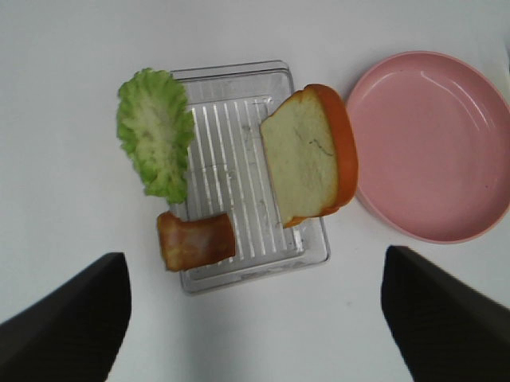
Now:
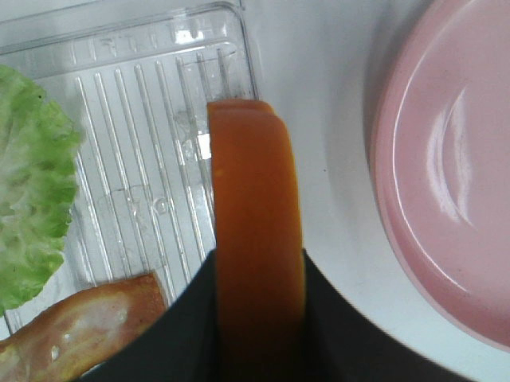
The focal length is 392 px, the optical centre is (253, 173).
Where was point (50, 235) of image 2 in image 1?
[181, 179]
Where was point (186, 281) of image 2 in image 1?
[245, 219]
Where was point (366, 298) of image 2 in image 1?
[343, 230]
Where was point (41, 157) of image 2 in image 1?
[179, 139]
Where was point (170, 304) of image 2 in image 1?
[236, 233]
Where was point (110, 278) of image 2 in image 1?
[200, 217]
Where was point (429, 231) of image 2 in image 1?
[370, 188]
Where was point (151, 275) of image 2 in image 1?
[225, 215]
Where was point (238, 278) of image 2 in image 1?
moved
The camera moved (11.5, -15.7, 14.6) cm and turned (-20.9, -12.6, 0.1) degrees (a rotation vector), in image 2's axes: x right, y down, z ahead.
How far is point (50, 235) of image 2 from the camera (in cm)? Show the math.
Match in image 1: (181, 179)
Lens distortion: small
Corrected for the turn = (181, 179) rotated by (20.9, 12.6, -0.1) degrees = (267, 31)
Disparity in x = 267 - 50 = 217 px
Pixels from centre = 267 - 253 = 14 px
Depth = (focal length * move right - pixels from centre * move ahead) / disparity = (392 * 11.5 - 14 * 14.6) / 217 = (4508 - 204.4) / 217 = 4303.6 / 217 = 19.8 cm
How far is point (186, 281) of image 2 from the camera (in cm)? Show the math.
Match in image 1: (245, 219)
Lens distortion: small
Corrected for the turn = (245, 219) rotated by (20.9, 12.6, -0.1) degrees = (334, 73)
Disparity in y = 73 - 281 = -208 px
Pixels from centre = 73 - 173 = -100 px
Depth = (focal length * move down - pixels from centre * move ahead) / disparity = (392 * (-15.7) - (-100) * 14.6) / (-208) = (-6154.4 - (-1460)) / (-208) = -4694.4 / (-208) = 22.6 cm
